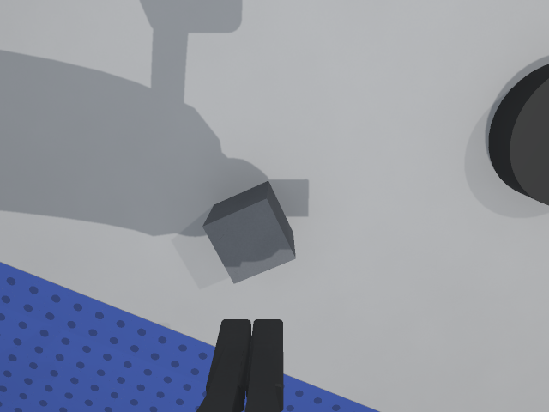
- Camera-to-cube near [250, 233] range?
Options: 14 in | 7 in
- 7 in
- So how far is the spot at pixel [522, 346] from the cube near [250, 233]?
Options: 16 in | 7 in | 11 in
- 7 in
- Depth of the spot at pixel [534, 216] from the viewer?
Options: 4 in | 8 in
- 8 in
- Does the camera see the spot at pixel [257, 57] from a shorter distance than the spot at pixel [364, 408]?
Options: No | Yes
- Yes
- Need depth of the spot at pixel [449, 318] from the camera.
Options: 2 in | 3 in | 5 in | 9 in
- 9 in
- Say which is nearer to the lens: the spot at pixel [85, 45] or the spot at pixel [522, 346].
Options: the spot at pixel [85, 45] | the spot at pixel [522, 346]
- the spot at pixel [85, 45]
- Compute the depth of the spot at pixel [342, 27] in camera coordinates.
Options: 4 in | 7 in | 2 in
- 7 in
